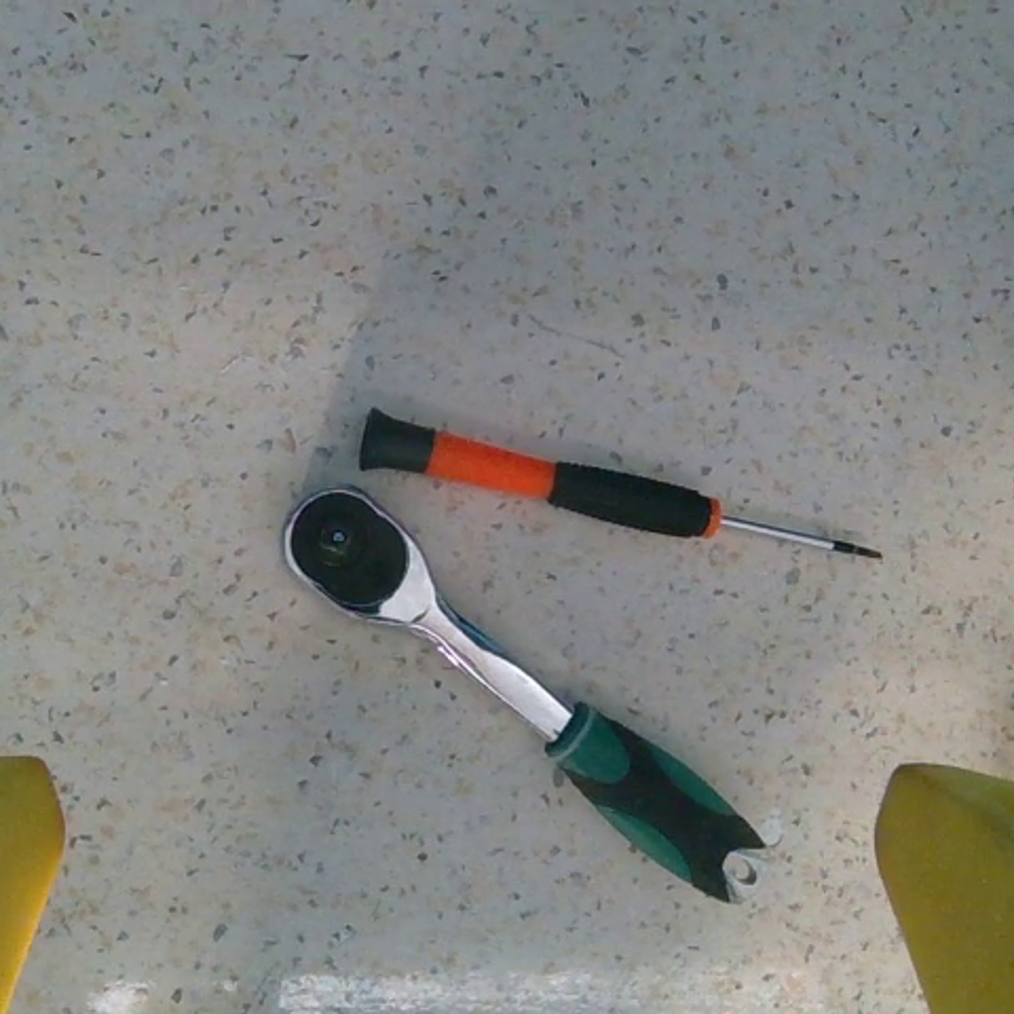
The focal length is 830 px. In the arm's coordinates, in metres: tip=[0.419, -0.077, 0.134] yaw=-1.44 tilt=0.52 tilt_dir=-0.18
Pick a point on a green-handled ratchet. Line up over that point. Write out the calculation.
Green-handled ratchet: at (349, 550)
Going straight down, the gripper lands at: (387, 650)
Gap right in the picture ≈ -0.011 m
Gap up in the picture ≈ 0.027 m
Picture right, in the arm's axes = (cos(yaw), sin(yaw)) = (cos(-1.44), sin(-1.44)) = (0.130, -0.991)
Picture up, in the arm's axes = (-sin(yaw), cos(yaw)) = (0.991, 0.130)
Move = gap right × picture right + gap up × picture up = -0.011 × (0.130, -0.991) + 0.027 × (0.991, 0.130) = (0.025, 0.014) m
Target = tip + move = (0.419, -0.077) + (0.025, 0.014) = (0.444, -0.063) m
Distance to move = √(0.025² + 0.014²) = 0.029 m
Lined up before moving (within 0.02 m)? 0.029 ≥ 0.02, so no
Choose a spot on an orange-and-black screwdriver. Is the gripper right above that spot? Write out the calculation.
Orange-and-black screwdriver: at (649, 505)
Going straight down, the gripper lands at: (387, 650)
Gap right in the picture ≈ 0.066 m
Gap up in the picture ≈ 0.037 m
Picture right, in the arm's axes = (cos(yaw), sin(yaw)) = (cos(-1.44), sin(-1.44)) = (0.130, -0.991)
Picture up, in the arm's axes = (-sin(yaw), cos(yaw)) = (0.991, 0.130)
Move = gap right × picture right + gap up × picture up = 0.066 × (0.130, -0.991) + 0.037 × (0.991, 0.130) = (0.045, -0.061) m
Target = tip + move = (0.419, -0.077) + (0.045, -0.061) = (0.464, -0.138) m
Distance to move = √(0.045² + (-0.061)²) = 0.076 m
Lined up (within 0.02 m)? 0.076 ≥ 0.02, so no
